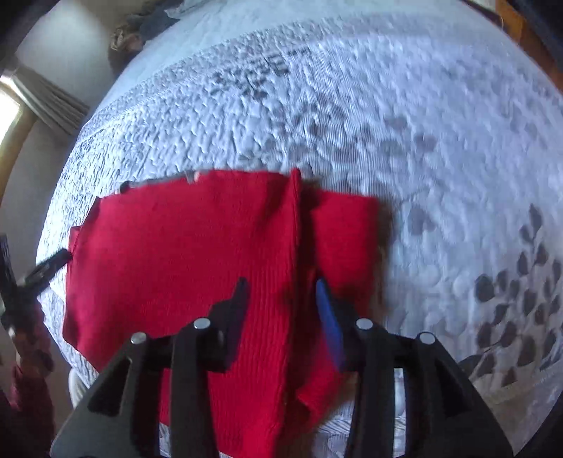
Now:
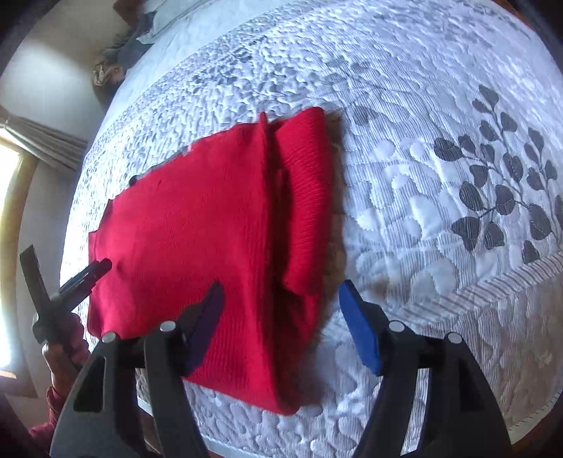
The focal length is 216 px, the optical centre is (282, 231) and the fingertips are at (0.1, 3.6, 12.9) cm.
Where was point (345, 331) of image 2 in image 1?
[341, 428]
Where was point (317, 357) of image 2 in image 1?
[312, 440]
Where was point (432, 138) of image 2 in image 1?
[477, 273]
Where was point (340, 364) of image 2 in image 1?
[330, 447]
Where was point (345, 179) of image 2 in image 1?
[382, 300]
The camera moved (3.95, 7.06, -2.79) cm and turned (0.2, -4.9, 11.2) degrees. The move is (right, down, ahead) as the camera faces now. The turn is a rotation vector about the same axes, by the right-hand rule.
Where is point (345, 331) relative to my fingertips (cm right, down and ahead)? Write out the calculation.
In image 1: (341, 428)
Lens distortion: too large to triangulate
Estimated depth: about 12.8 cm
Right of the camera: about 4.2 cm
Down from the camera: about 6.6 cm
From the fingertips = (right, down, depth) - fingertips = (4.2, 6.6, 12.8) - (0.1, 3.6, 12.9) = (4.1, 3.0, -0.1) cm
Between the fingers? no
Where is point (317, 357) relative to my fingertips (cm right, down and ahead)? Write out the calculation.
In image 1: (312, 440)
Lens distortion: too large to triangulate
Estimated depth: about 13.2 cm
Right of the camera: about 2.4 cm
Down from the camera: about 8.8 cm
From the fingertips = (right, down, depth) - fingertips = (2.4, 8.8, 13.2) - (0.1, 3.6, 12.9) = (2.3, 5.2, 0.3) cm
Between the fingers? no
